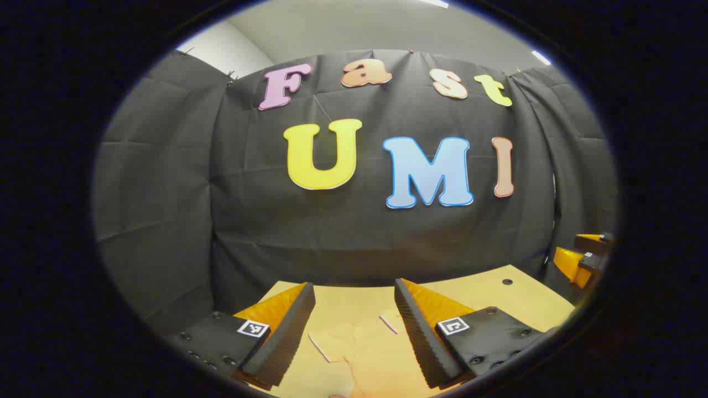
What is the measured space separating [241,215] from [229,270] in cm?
39.6

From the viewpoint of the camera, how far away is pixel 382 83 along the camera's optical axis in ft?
2.62

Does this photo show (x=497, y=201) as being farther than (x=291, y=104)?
No

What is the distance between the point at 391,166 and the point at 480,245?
589 mm

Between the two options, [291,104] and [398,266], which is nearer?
[398,266]

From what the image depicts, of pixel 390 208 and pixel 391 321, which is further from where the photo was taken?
pixel 390 208

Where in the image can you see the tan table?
(498, 301)

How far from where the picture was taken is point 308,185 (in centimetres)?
77.8

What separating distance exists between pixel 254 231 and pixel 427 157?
0.92 meters

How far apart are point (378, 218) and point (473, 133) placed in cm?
68.0

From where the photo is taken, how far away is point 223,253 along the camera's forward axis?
77.9cm

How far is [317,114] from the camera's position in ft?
2.77

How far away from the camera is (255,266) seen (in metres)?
0.76

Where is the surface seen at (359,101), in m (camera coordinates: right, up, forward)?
(0.028, 0.618, 0.823)

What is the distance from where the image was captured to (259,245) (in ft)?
2.52

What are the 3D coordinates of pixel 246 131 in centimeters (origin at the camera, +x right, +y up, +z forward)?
(-65.5, 48.4, 85.4)

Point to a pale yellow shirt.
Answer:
(359, 353)

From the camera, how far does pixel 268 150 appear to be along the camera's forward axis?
2.703ft

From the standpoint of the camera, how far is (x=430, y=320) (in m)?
0.07
